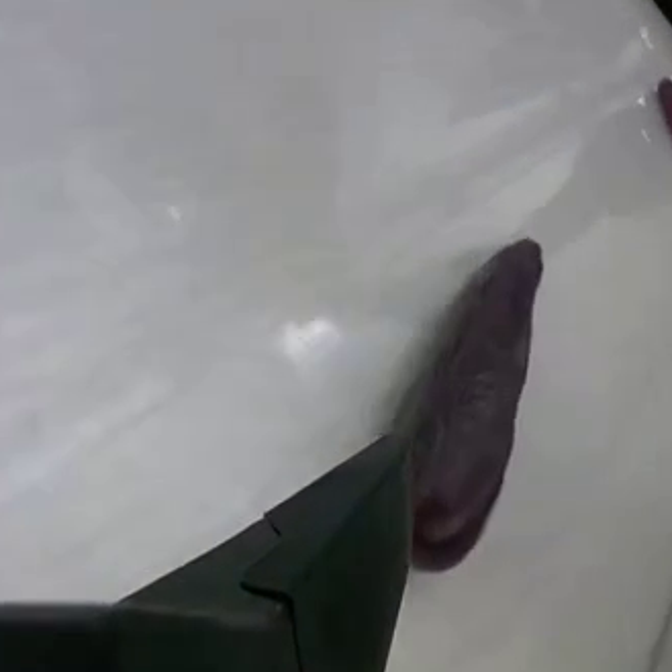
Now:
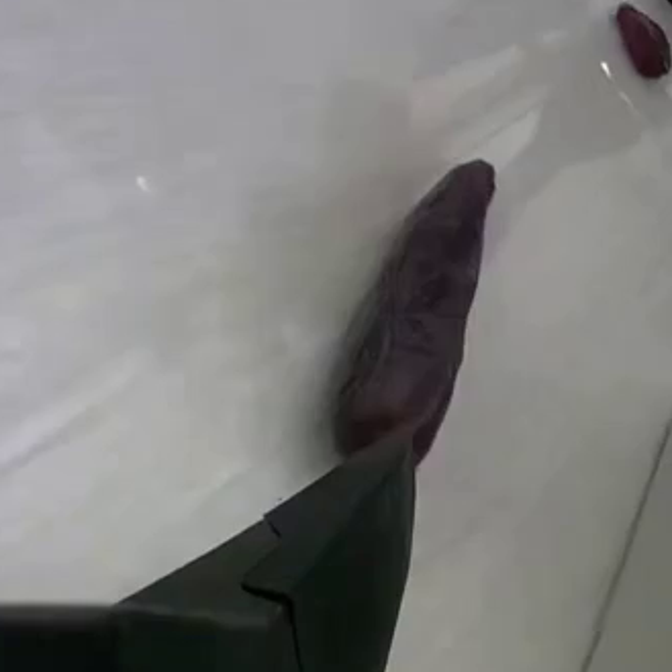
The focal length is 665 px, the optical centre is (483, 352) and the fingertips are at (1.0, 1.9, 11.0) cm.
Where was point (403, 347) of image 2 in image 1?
[456, 438]
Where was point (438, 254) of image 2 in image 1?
[489, 338]
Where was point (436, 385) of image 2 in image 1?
[487, 476]
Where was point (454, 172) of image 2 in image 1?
[503, 254]
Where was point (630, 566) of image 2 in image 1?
[665, 662]
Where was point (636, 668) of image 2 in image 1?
out of view
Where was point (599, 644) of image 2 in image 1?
out of view
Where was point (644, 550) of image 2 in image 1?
out of view
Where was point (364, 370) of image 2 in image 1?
[419, 465]
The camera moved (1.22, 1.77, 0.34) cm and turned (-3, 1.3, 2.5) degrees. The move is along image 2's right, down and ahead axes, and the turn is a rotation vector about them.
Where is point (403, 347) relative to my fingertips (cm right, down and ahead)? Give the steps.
Match in image 1: (456, 438)
Lens distortion: small
With the camera's turn undone = (456, 438) rotated by (3, -1.3, -2.5) degrees = (444, 404)
Parallax in y = 404 − 347 = 57 px
Pixels from centre = 404 − 352 = 52 px
Depth = (focal length × move down − pixels from centre × move ahead) / parallax = (665 × 1.77 − 52 × 0.34) / 57 = (1177.05 − 17.68) / 57 = 1159.37 / 57 = 20.3 cm
Right of the camera = (x − centre x) × depth / focal length = (403 − 483) × 20.3 / 665 = -2.4 cm
Down from the camera = (y − centre y) × depth / focal length = (347 − 352) × 20.3 / 665 = -0.2 cm
From the fingertips = (right, down, depth) − fingertips = (-2.4, -0.2, 20.3) − (1.0, 1.9, 11.0) = (-3.4, -2.1, 9.3) cm
Between the fingers? no
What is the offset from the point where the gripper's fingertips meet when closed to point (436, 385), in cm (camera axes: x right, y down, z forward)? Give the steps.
Match in image 1: (487, 476)
Lens distortion: small
With the camera's turn undone = (487, 476) rotated by (3, -1.3, -2.5) degrees = (477, 440)
Parallax in y = 440 − 385 = 55 px
Pixels from centre = 440 − 352 = 88 px
Depth = (focal length × move down − pixels from centre × move ahead) / parallax = (665 × 1.77 − 88 × 0.34) / 55 = (1177.05 − 29.92) / 55 = 1147.13 / 55 = 20.9 cm
Right of the camera = (x − centre x) × depth / focal length = (436 − 483) × 20.9 / 665 = -1.5 cm
Down from the camera = (y − centre y) × depth / focal length = (385 − 352) × 20.9 / 665 = 1.0 cm
From the fingertips = (right, down, depth) − fingertips = (-1.5, 1.0, 20.9) − (1.0, 1.9, 11.0) = (-2.5, -0.9, 9.9) cm
Between the fingers? no
